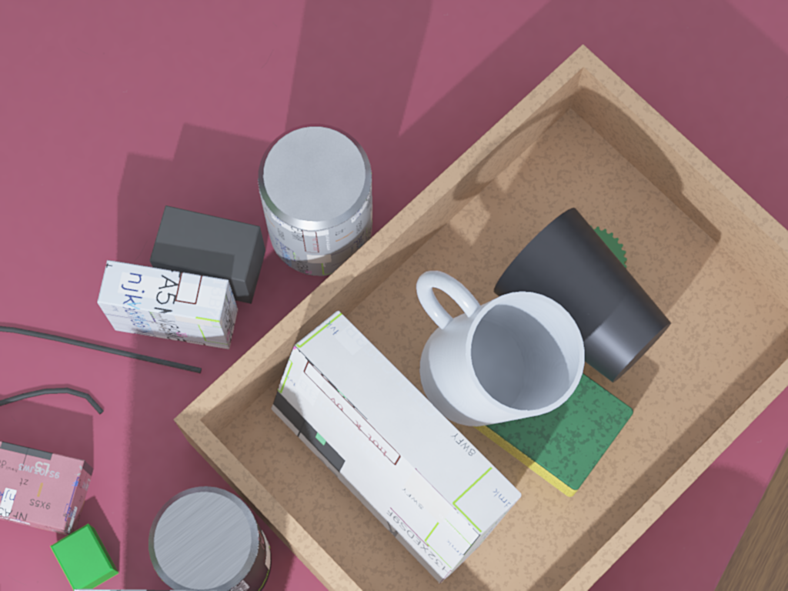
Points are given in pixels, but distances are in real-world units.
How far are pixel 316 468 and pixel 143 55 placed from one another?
1.107ft

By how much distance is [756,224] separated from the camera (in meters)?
1.011

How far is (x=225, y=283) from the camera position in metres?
0.999

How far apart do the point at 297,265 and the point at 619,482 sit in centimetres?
26.9

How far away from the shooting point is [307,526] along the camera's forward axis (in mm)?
1024

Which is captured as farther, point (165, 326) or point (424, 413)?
point (165, 326)

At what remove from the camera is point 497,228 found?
3.558 ft

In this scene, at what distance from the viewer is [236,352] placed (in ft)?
3.479

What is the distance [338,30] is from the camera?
1.131 metres

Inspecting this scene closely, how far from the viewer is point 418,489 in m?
0.943

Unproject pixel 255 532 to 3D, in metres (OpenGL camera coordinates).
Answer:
(-0.083, -0.142, -0.907)

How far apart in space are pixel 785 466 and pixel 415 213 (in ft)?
2.823

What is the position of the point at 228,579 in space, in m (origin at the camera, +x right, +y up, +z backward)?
(-0.098, -0.168, -0.896)

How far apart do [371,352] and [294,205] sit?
10.7 cm

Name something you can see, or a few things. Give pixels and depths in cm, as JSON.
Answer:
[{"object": "box", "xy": [168, 304], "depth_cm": 99.5}]

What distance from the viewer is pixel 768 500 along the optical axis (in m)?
1.703

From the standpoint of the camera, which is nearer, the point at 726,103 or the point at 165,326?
the point at 165,326

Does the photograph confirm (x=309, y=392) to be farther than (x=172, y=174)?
No
